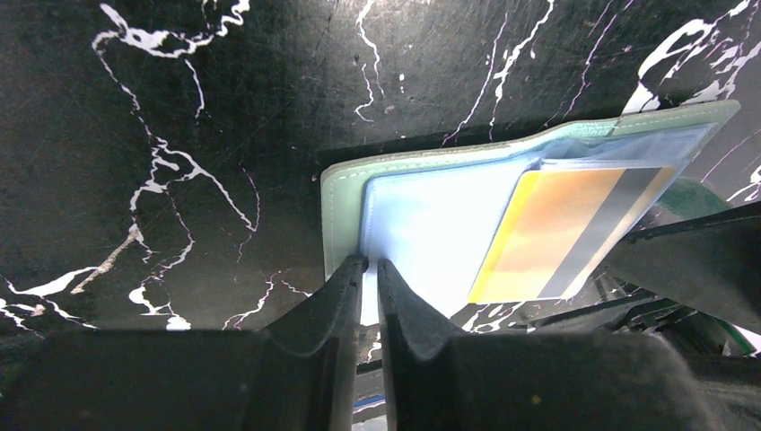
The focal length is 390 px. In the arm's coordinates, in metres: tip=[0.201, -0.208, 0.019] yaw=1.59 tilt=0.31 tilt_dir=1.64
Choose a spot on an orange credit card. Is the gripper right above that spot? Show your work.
Orange credit card: pixel (557, 225)
Spot straight below the gripper: (367, 265)
Gap right in the image ~ 0.079 m
Gap up in the image ~ 0.003 m
Image right, in the arm's axes = (cos(yaw), sin(yaw)) = (cos(1.59), sin(1.59)) = (-0.019, 1.000)
Image up, in the arm's axes = (-sin(yaw), cos(yaw)) = (-1.000, -0.019)
Move = gap right * image right + gap up * image up = 0.079 * (-0.019, 1.000) + 0.003 * (-1.000, -0.019) = (-0.005, 0.079) m
New position = tip + move = (0.201, -0.208) + (-0.005, 0.079) = (0.196, -0.129) m
Distance to move = sqrt((-0.005)**2 + 0.079**2) = 0.079 m
Lined up (within 0.02 m)? 0.079 >= 0.02, so no
